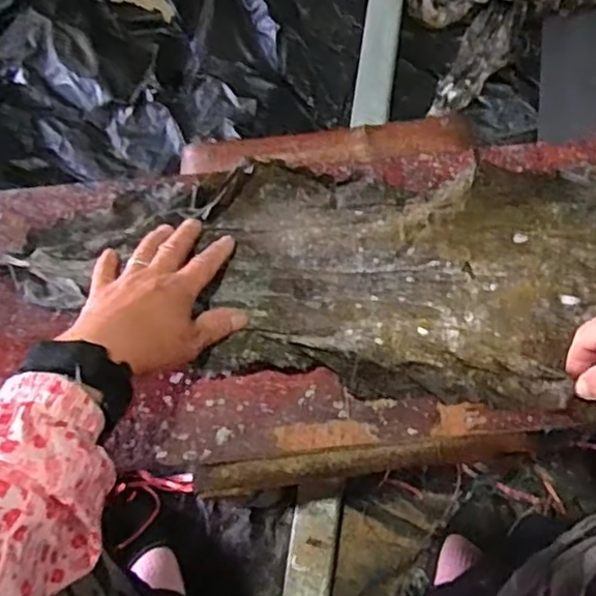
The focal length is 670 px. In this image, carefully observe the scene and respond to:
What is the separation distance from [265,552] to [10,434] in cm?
46.8

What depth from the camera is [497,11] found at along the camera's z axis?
967mm

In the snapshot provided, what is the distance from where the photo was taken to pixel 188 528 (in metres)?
0.77

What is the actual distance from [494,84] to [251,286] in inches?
23.90

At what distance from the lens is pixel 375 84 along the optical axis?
0.95 m

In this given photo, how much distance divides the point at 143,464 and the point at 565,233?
370 mm

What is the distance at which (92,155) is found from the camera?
96.5 cm

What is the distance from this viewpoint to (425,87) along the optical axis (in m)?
0.99

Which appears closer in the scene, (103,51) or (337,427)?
(337,427)

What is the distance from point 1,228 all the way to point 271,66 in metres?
0.52

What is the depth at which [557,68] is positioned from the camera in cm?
92.4

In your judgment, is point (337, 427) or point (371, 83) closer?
point (337, 427)

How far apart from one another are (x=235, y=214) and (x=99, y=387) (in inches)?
7.94

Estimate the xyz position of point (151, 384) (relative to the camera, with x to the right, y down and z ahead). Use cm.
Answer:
(-10.8, 6.6, 51.7)

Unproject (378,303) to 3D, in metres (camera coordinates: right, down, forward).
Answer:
(0.064, 0.005, 0.509)

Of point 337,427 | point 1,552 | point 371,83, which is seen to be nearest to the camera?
point 1,552

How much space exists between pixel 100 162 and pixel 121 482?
44.2 centimetres

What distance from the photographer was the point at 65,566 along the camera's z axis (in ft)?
1.32

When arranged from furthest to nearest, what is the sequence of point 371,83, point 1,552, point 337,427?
point 371,83 → point 337,427 → point 1,552

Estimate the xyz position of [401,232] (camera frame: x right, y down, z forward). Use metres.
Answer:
(0.085, -0.052, 0.522)

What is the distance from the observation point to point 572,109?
891mm

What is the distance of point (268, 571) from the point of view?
752 millimetres
